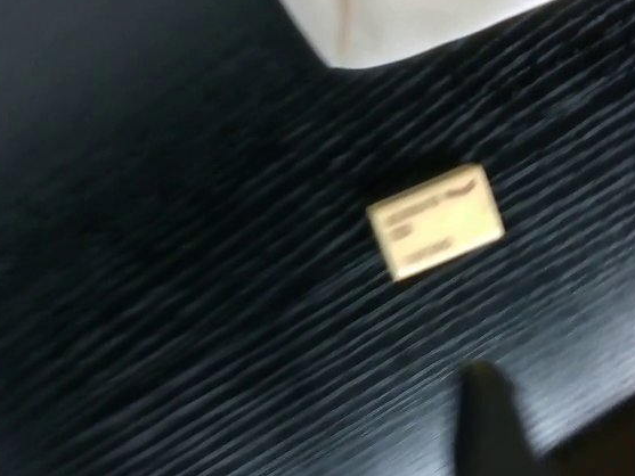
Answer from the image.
Please report the distance between the lens and the surface at (x=91, y=172). [cm] Format: JSON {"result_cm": 21.5}
Not the pixel distance, the real one: how far is the surface at (x=571, y=358) from the surface at (x=455, y=71)? [cm] Format: JSON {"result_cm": 10.3}
In this picture, how far from the camera is the surface at (x=390, y=309)? [cm] Format: JSON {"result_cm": 22.6}
Can you tell how far the surface at (x=172, y=46) is from the camera? [cm] Format: JSON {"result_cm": 21.3}
At what distance from the camera does the surface at (x=455, y=71) appear? [cm] Format: JSON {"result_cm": 21.1}
What's the distance from my viewpoint to the surface at (x=571, y=358)? [cm] Format: JSON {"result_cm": 23.2}
what depth is the surface at (x=174, y=380) at
[cm] Format: JSON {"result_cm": 22.7}
What is the direct line distance between the surface at (x=172, y=46) and the surface at (x=174, y=380)? [cm] Format: JSON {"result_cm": 10.8}
